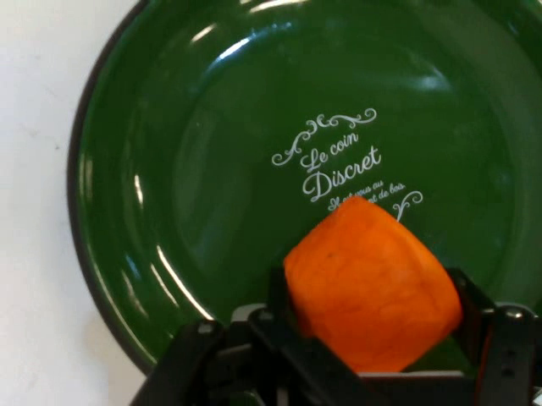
Prompt: Estimate how far pixel (52,347) lies from pixel (265,145) in the physical scene. A rough figure will do.
Response: 13cm.

Prompt: Is pixel (265,145) less than 50cm away from where the picture was taken?
Response: Yep.

Prompt: What's the distance from my viewpoint to pixel (228,56)? A rough figure will do.
Response: 25cm.

Prompt: Tell me how far into the scene pixel (489,78) sits, measured from the camera. A rough figure will do.
Response: 24cm.

Prompt: Report the depth value at pixel (52,347). A rough figure will do.
Response: 23cm.

Prompt: how far away is pixel (467,189) from the camera in this shot
A rough figure will do.
Response: 24cm.

Prompt: Distance of pixel (60,183) from the lens? A rough figure will do.
Response: 25cm.

